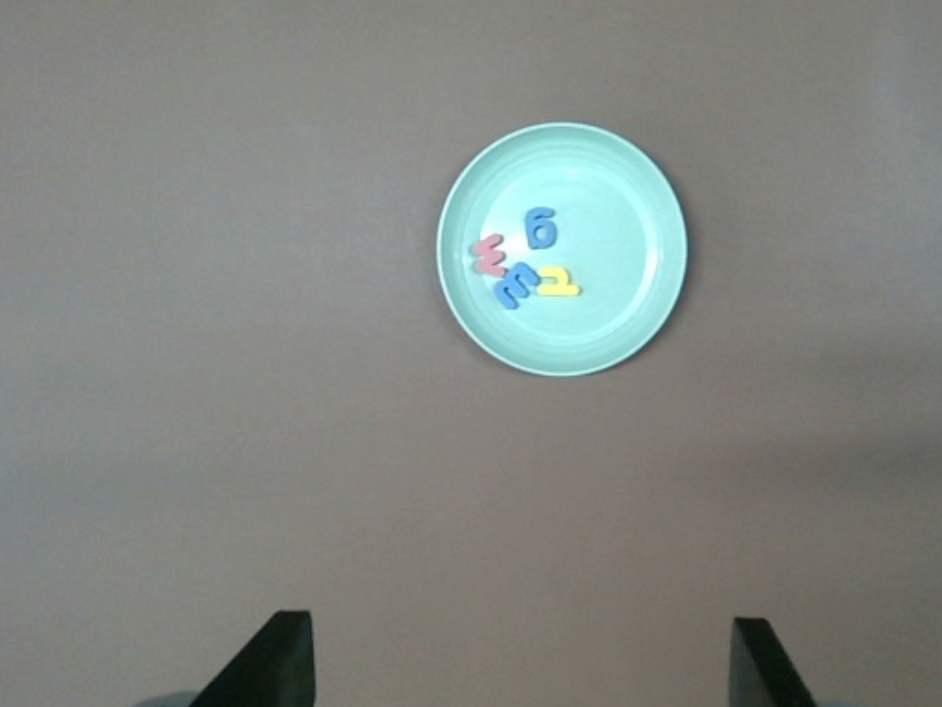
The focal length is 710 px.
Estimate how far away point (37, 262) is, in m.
0.622
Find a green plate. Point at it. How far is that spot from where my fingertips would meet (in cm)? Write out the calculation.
Where the fingertips would meet: at (523, 651), depth ≈ 16.4 cm
Green plate: at (559, 239), depth ≈ 58.4 cm
Forward = object depth - fingertip depth = 58.4 - 16.4 = 42.0 cm
Right of the fingertips ≈ 0.3 cm
Down from the fingertips ≈ -18.1 cm
Straight-line distance = √(forward² + right² + down²) = √(42.0² + 0.3² + (-18.1)²) = 45.7 cm
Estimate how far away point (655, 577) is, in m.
0.625
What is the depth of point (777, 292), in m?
0.583
